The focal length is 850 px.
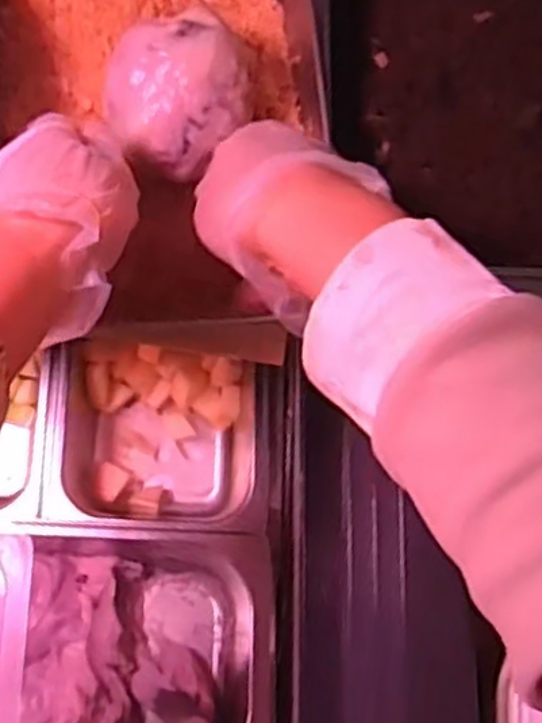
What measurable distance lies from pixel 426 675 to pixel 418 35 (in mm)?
372

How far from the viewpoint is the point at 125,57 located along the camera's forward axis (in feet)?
1.497

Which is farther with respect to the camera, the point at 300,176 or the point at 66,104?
the point at 66,104

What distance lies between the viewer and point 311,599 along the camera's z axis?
54.8 cm

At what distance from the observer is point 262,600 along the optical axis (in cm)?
60.1

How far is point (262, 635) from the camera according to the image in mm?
591

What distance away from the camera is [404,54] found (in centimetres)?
53.5

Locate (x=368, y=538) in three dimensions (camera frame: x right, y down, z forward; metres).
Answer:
(0.053, 0.100, 0.488)

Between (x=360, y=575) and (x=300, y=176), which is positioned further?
(x=360, y=575)

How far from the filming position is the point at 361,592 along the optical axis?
1.592ft

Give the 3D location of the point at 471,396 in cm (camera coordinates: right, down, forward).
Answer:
(6.1, 1.1, 27.5)

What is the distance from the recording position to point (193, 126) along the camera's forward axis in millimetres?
452

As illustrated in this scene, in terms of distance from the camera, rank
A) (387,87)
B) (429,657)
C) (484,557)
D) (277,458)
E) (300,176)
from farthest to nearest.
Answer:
1. (277,458)
2. (387,87)
3. (429,657)
4. (300,176)
5. (484,557)

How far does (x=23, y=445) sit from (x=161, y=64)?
37.0 cm

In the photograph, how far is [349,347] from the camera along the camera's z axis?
12.09 inches

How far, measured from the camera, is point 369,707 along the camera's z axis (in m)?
0.468

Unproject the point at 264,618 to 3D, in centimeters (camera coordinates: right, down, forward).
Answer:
(-0.6, 18.1, 59.8)

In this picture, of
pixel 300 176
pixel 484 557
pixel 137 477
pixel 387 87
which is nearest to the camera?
pixel 484 557

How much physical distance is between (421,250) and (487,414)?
6.5cm

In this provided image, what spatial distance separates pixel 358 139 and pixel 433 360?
27.0cm

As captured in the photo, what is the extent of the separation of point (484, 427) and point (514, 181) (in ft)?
0.913

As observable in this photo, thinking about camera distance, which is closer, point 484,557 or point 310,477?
point 484,557

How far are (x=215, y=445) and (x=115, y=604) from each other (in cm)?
15.6
